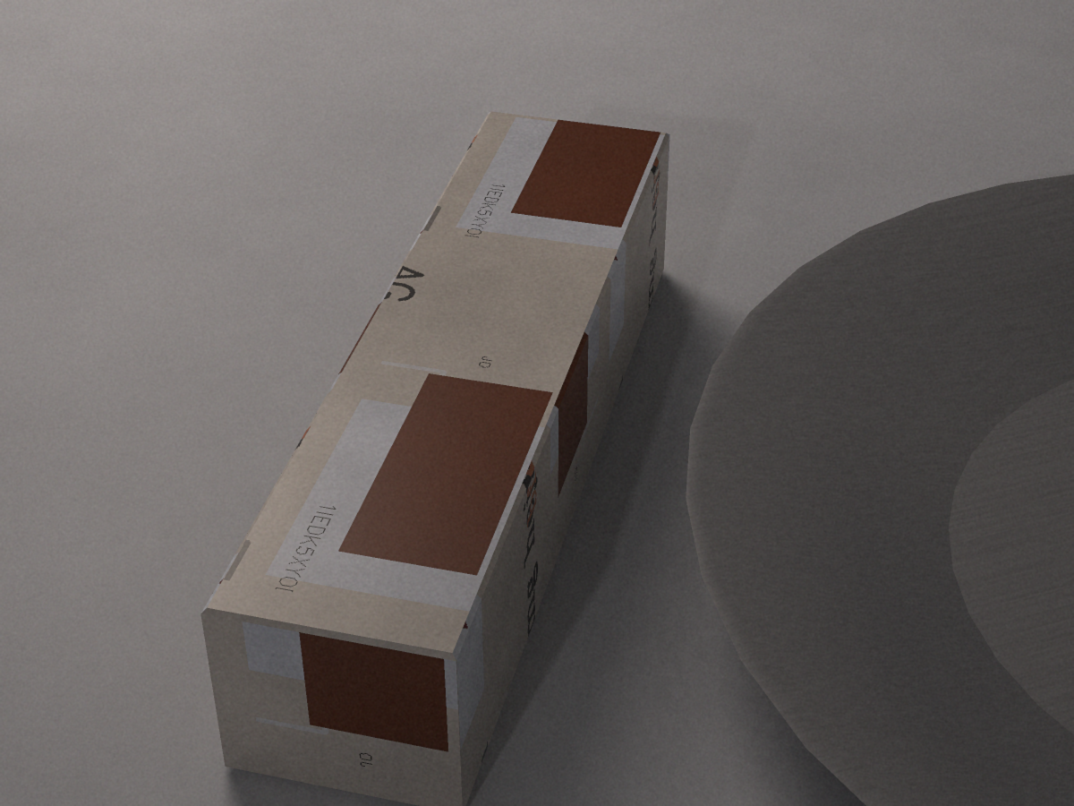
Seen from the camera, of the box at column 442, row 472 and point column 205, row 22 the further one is point column 205, row 22.
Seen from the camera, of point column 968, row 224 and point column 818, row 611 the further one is point column 968, row 224.
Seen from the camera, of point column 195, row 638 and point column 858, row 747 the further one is point column 195, row 638.
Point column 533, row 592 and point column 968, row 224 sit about 14.5 cm from each other.
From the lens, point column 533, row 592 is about 33.3 cm away.
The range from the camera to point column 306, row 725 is 29.8 cm.
